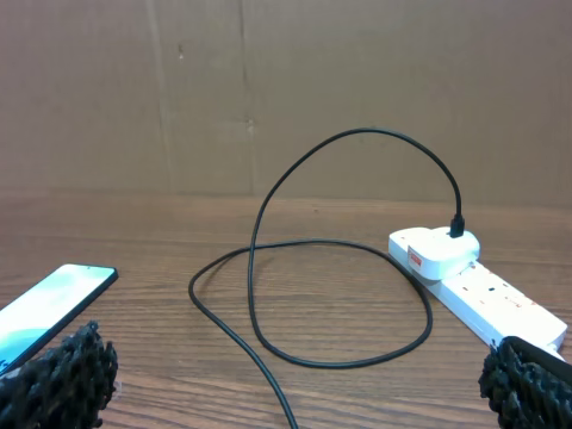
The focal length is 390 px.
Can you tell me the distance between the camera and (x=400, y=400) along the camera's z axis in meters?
0.288

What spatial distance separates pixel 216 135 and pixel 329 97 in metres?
0.191

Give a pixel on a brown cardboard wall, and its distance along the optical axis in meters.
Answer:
[312,95], 0.576 meters

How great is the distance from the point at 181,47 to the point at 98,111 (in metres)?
0.186

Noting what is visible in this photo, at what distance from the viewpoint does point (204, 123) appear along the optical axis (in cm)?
62.6

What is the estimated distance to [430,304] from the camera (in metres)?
0.384

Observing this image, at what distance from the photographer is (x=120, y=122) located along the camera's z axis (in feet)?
2.136

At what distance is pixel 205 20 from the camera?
0.561 meters

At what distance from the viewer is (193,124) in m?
0.629

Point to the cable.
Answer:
(342, 256)

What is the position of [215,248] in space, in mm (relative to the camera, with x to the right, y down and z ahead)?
(-91, 44, 507)

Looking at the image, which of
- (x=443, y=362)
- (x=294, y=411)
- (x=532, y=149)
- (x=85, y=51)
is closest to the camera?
(x=294, y=411)

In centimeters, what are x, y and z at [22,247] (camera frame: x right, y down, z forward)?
(-35.2, 4.4, 53.5)

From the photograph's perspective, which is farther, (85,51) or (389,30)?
(85,51)

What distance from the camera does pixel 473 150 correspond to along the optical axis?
564mm

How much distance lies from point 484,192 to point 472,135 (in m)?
0.095

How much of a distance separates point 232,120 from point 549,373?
23.12 inches

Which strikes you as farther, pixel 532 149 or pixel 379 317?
pixel 532 149

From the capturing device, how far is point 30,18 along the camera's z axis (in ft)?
1.993
